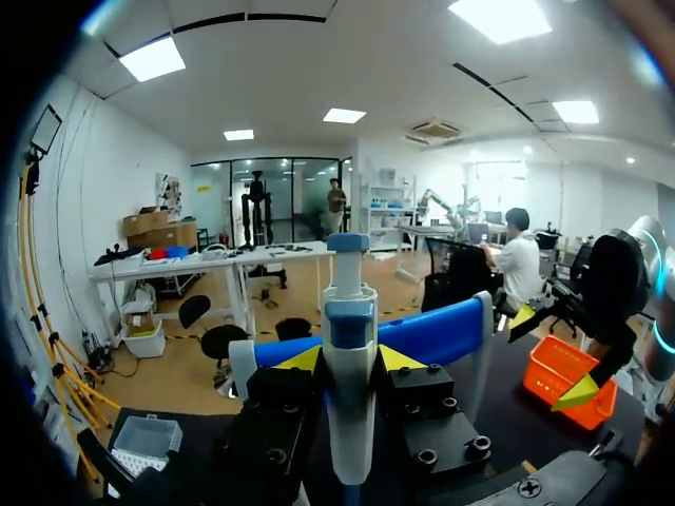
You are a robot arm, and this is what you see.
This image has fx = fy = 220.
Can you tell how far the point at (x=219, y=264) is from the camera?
About 1.42 meters.
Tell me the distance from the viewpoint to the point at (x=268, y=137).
About 4.03 meters.
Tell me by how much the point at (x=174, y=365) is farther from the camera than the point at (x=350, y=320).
About 1.17 meters.
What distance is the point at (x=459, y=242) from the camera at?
About 1.15 meters.
